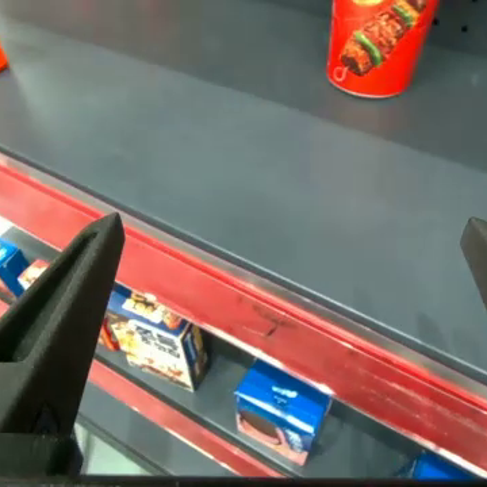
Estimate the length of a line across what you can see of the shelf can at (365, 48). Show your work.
Real size ≈ 6.8 cm
Endpoints: (329, 48), (420, 48)
Size in pixels = 420 - 329 = 91 px
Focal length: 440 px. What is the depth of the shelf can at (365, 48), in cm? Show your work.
Distance from the camera = focal length · real size / size in pixels = 440 · 6.8 / 91 = 32.9 cm
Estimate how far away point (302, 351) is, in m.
0.26
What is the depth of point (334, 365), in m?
0.25
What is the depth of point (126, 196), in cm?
29.4
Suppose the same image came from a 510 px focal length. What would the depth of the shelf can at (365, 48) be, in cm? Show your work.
Distance from the camera = focal length · real size / size in pixels = 510 · 6.8 / 91 = 38.1 cm
